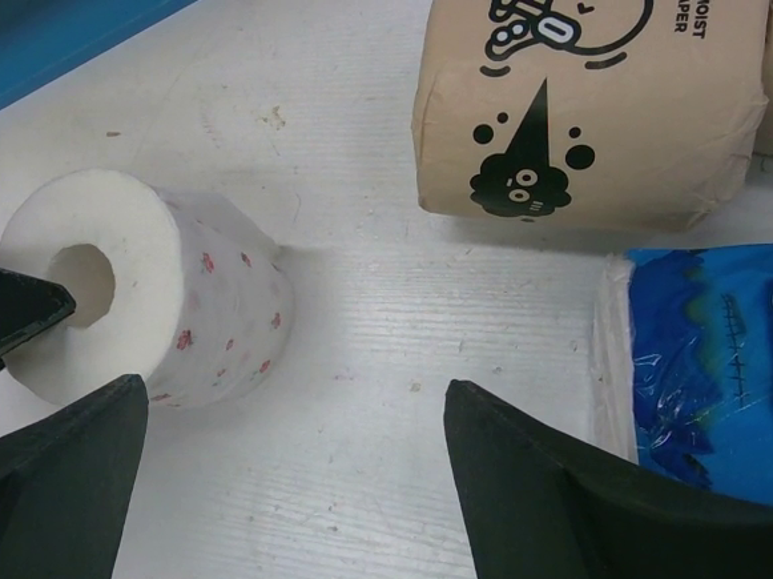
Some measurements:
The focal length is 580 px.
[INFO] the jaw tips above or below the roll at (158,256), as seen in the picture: below
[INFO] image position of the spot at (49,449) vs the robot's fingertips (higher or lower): lower
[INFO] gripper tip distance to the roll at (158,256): 5in
